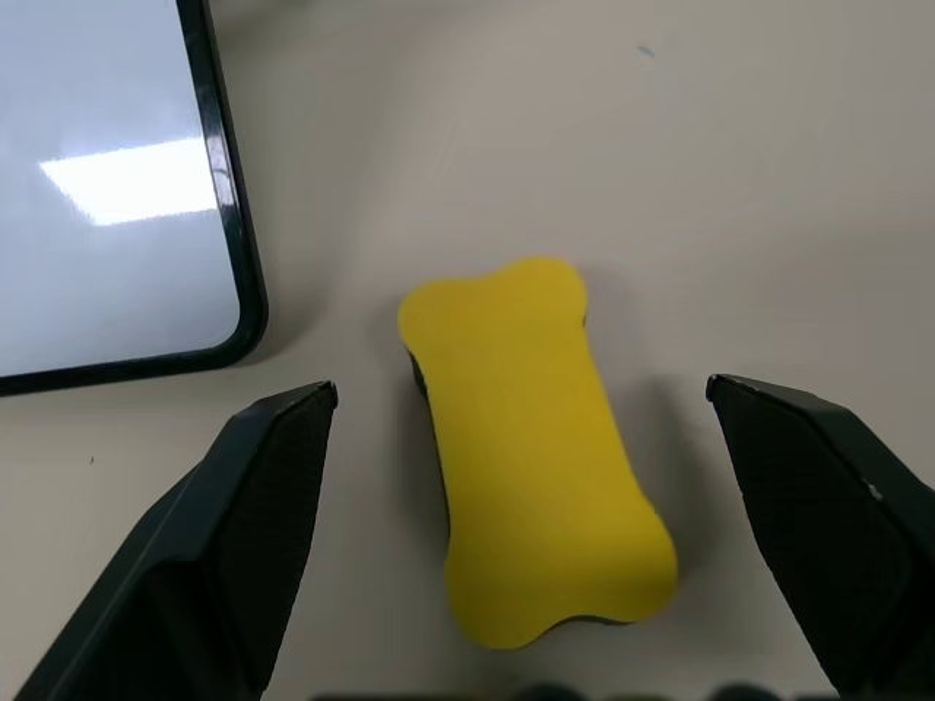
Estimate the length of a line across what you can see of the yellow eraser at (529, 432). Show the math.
True span ≈ 6.1 cm
Endpoints: (494, 273), (571, 618)
Span in the image = sqrt((571 - 494)^2 + (618 - 273)^2) = 353 px
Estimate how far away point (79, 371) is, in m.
0.11
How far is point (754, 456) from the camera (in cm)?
8.7
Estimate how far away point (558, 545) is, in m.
0.09
